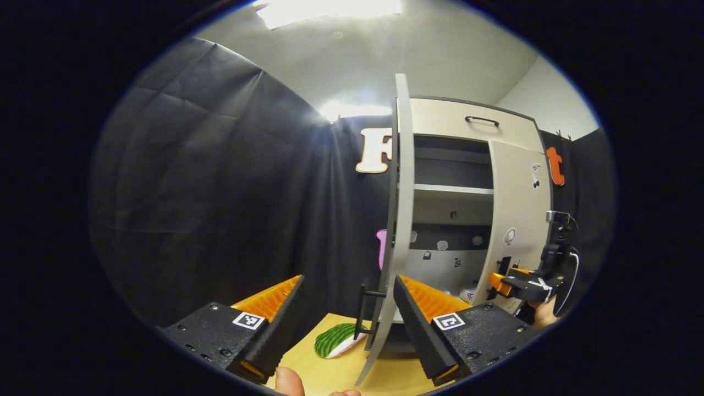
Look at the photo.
Q: Please compute the straight-line distance between the cabinet at (456, 165) and the spot at pixel (207, 228). Reply in plain English.
A: About 89.1 cm.
Q: i need the depth for the cabinet at (456, 165)
Reply in plain English.
A: Its depth is about 61.1 cm.
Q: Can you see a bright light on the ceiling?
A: Yes, you can.
Q: Estimate the real-world distance between the spot at pixel (373, 245) and the spot at pixel (417, 167). Reply in plain English.
A: It's about 47.3 cm.
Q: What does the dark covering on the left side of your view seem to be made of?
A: Black fabric or plastic sheeting
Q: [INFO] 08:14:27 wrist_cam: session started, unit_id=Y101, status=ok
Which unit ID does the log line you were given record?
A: Y101
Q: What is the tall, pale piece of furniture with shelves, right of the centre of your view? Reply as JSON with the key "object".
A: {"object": "cabinet"}
Q: Compute the depth difference, the spot at pixel (373, 245) minus the spot at pixel (415, 208). Reply in plain English.
A: Close to 21.0 cm.
